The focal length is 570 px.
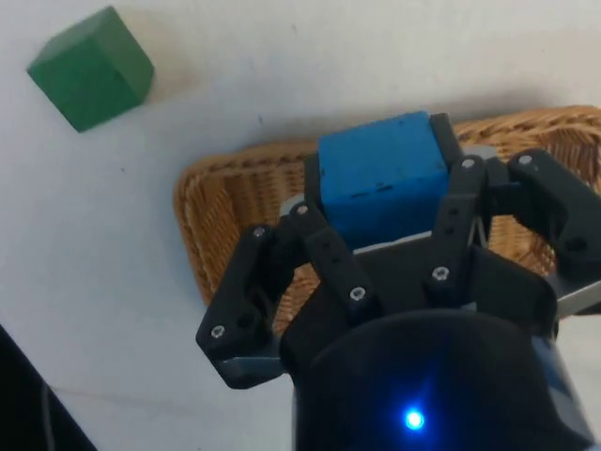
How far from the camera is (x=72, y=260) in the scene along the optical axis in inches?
19.58

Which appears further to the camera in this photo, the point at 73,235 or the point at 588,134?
the point at 73,235

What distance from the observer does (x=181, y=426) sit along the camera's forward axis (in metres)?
0.665

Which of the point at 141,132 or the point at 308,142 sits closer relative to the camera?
the point at 308,142

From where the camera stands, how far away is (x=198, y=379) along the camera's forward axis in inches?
23.96

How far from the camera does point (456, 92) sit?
405 mm

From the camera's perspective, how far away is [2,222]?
1.537 feet

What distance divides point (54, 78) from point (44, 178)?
0.417ft

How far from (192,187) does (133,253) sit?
149 millimetres

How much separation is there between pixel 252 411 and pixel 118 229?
0.284 m

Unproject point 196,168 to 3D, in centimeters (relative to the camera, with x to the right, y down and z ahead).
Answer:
(-6.8, -4.3, 36.6)

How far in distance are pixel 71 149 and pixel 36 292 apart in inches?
6.45

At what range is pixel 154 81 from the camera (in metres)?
0.394

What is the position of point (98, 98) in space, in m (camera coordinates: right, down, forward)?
(-0.123, -0.083, 0.346)

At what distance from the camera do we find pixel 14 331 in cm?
55.3

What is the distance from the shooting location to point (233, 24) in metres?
0.370

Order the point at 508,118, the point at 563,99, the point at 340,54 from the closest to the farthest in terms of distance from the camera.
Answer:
the point at 508,118, the point at 340,54, the point at 563,99

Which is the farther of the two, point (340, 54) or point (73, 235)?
point (73, 235)

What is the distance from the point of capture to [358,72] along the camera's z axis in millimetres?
393

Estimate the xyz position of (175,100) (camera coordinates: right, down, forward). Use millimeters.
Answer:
(-90, -95, 403)

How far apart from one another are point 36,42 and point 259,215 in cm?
19.4

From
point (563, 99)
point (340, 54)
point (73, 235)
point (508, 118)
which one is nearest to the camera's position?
point (508, 118)

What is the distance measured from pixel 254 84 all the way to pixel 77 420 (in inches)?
18.15
